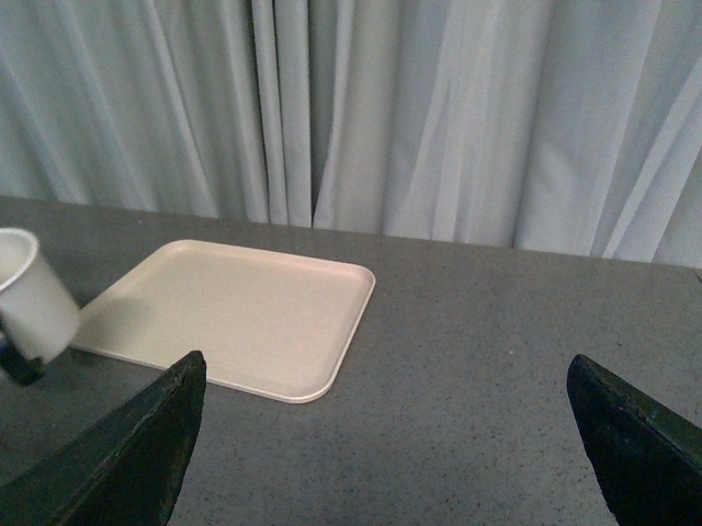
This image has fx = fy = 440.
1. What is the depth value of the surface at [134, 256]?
62.1cm.
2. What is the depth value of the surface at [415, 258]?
61.0cm.
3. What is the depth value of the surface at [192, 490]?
32.5cm.
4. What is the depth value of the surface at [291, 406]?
39.1cm.
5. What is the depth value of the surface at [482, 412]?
38.3cm.
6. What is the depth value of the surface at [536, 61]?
49.5cm.
